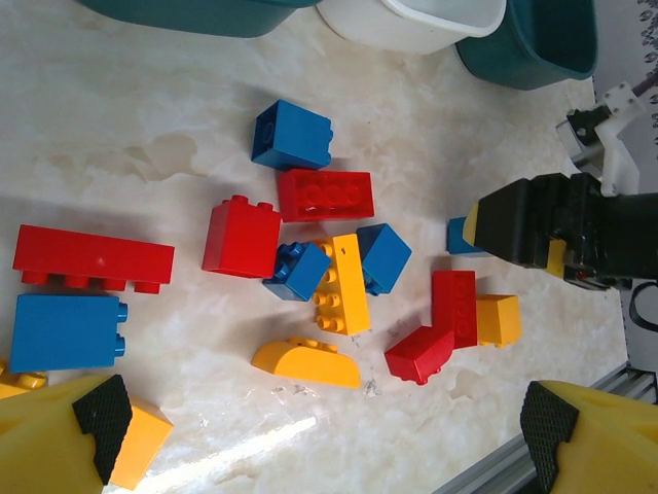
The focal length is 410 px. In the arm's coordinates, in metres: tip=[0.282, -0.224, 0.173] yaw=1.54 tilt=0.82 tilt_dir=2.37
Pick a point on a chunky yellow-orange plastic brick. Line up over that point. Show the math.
Chunky yellow-orange plastic brick: pixel (306, 359)
Going straight down, the gripper lands at: (156, 339)
Offset right in the picture ≈ 0.077 m
Offset up in the picture ≈ -0.013 m
Picture right, in the arm's axes = (cos(yaw), sin(yaw)) = (cos(1.54), sin(1.54)) = (0.031, 1.000)
Picture up, in the arm's axes = (-sin(yaw), cos(yaw)) = (-1.000, 0.031)
Move = offset right · picture right + offset up · picture up = 0.077 · (0.031, 1.000) + (-0.013) · (-1.000, 0.031) = (0.015, 0.077) m
Goal = tip + move = (0.282, -0.224) + (0.015, 0.077) = (0.297, -0.147) m
Length of the move = √(0.015² + 0.077²) = 0.078 m
Lined up to begin with (within 0.02 m)? 0.078 ≥ 0.02, so no
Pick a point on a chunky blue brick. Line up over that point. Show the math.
Chunky blue brick: pixel (63, 331)
Going straight down, the gripper lands at: (156, 339)
Offset right in the picture ≈ -0.046 m
Offset up in the picture ≈ 0.008 m
Picture right, in the arm's axes = (cos(yaw), sin(yaw)) = (cos(1.54), sin(1.54)) = (0.031, 1.000)
Picture up, in the arm's axes = (-sin(yaw), cos(yaw)) = (-1.000, 0.031)
Move = offset right · picture right + offset up · picture up = -0.046 · (0.031, 1.000) + 0.008 · (-1.000, 0.031) = (-0.009, -0.046) m
Goal = tip + move = (0.282, -0.224) + (-0.009, -0.046) = (0.273, -0.270) m
Length of the move = √((-0.009)² + (-0.046)²) = 0.047 m
Lined up to begin with (within 0.02 m)? 0.047 ≥ 0.02, so no
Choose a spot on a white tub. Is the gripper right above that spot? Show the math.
White tub: pixel (412, 26)
Going straight down, the gripper lands at: (156, 339)
Offset right in the picture ≈ 0.141 m
Offset up in the picture ≈ 0.208 m
Picture right, in the arm's axes = (cos(yaw), sin(yaw)) = (cos(1.54), sin(1.54)) = (0.031, 1.000)
Picture up, in the arm's axes = (-sin(yaw), cos(yaw)) = (-1.000, 0.031)
Move = offset right · picture right + offset up · picture up = 0.141 · (0.031, 1.000) + 0.208 · (-1.000, 0.031) = (-0.204, 0.147) m
Goal = tip + move = (0.282, -0.224) + (-0.204, 0.147) = (0.078, -0.077) m
Length of the move = √((-0.204)² + 0.147²) = 0.251 m
Lined up (within 0.02 m)? 0.251 ≥ 0.02, so no
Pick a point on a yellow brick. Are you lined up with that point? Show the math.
Yellow brick: pixel (341, 303)
Going straight down, the gripper lands at: (156, 339)
Offset right in the picture ≈ 0.103 m
Offset up in the picture ≈ 0.020 m
Picture right, in the arm's axes = (cos(yaw), sin(yaw)) = (cos(1.54), sin(1.54)) = (0.031, 1.000)
Picture up, in the arm's axes = (-sin(yaw), cos(yaw)) = (-1.000, 0.031)
Move = offset right · picture right + offset up · picture up = 0.103 · (0.031, 1.000) + 0.020 · (-1.000, 0.031) = (-0.017, 0.104) m
Goal = tip + move = (0.282, -0.224) + (-0.017, 0.104) = (0.265, -0.120) m
Length of the move = √((-0.017)² + 0.104²) = 0.105 m
Lined up (within 0.02 m)? 0.105 ≥ 0.02, so no
